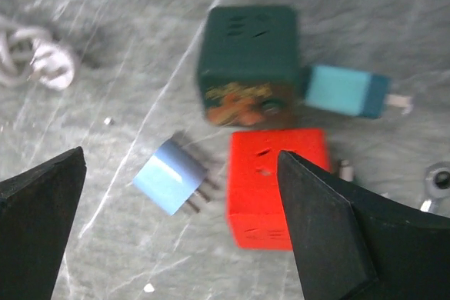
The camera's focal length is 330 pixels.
Splitting the picture with one vertical line so the dark green socket cube at column 248, row 66 and the plug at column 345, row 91 land on different sides, which side gets the plug: right or left? Answer: Right.
If I'm facing the camera, should I look to my right or left of the plug to find the dark green socket cube at column 248, row 66? Answer: Right.
